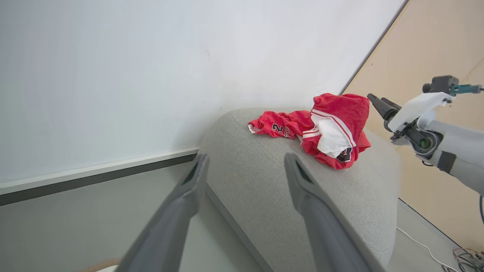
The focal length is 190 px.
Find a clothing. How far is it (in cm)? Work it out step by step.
Pixel: (326, 127)
Edge pixels: (251, 131), (362, 131)
Apparent size = 362 - 251 = 111 px
Physical size ≈ 26.6 cm
Depth = focal length * physical size / apparent size = 190 * 26.6 / 111 = 45.5 cm
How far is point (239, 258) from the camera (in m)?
0.56
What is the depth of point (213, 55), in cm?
53.5
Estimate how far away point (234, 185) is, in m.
0.51
